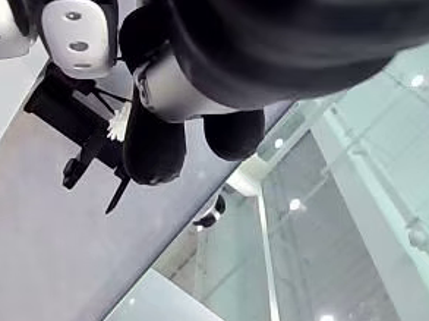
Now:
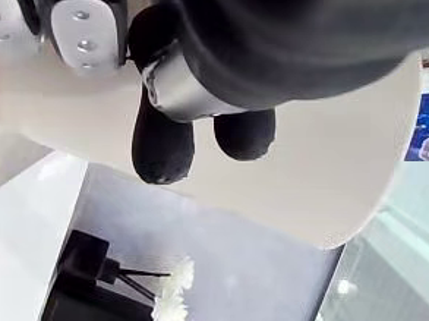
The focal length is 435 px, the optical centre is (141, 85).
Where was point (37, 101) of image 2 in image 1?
out of view
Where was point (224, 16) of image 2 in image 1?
on the gripper
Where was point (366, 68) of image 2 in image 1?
on the gripper
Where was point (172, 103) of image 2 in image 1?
on the gripper
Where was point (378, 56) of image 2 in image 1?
on the gripper
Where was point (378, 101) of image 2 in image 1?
out of view
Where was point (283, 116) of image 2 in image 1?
out of view
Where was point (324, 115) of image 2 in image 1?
out of view
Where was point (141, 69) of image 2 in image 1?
on the gripper
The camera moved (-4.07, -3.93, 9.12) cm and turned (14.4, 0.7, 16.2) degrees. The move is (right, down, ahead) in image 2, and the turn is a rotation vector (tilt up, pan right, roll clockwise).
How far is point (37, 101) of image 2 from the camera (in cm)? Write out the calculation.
Same point in image 1: out of view, so can't triangulate
Depth by eye ≈ 16.3 cm
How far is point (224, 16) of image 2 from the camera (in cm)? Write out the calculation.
Same point in image 1: it moves with the camera, so can't triangulate
Depth by eye ≈ 6.1 cm
